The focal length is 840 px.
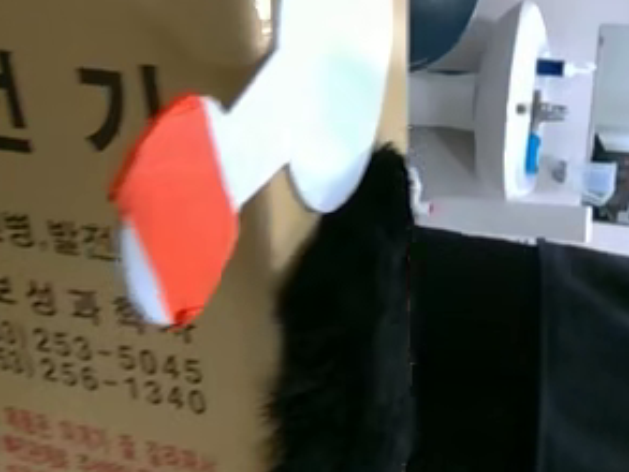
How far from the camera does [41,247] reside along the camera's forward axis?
0.557 ft

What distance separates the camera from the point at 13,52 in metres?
0.146

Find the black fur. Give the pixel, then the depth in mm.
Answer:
[348,413], 177 mm

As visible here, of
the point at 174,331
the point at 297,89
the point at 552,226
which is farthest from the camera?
the point at 552,226

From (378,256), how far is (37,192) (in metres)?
0.069

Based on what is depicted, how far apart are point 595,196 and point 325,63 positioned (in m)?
2.539

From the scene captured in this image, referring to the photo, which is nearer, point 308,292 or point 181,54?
point 181,54

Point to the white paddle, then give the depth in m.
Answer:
(340, 5), 0.159 m

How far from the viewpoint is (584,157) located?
2.533 meters

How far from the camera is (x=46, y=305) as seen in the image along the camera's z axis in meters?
0.178

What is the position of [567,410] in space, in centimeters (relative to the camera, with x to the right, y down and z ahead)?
(28.7, 19.7, 95.5)

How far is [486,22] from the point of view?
2599mm

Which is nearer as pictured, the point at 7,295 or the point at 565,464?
the point at 7,295

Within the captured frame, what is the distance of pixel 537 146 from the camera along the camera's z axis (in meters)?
2.549

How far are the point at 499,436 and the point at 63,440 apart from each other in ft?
2.723

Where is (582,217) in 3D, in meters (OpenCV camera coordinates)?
(0.747, -0.051, 2.300)

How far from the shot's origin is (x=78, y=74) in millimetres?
144

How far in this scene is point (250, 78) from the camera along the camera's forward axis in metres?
0.131

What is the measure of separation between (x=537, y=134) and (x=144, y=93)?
253.2cm
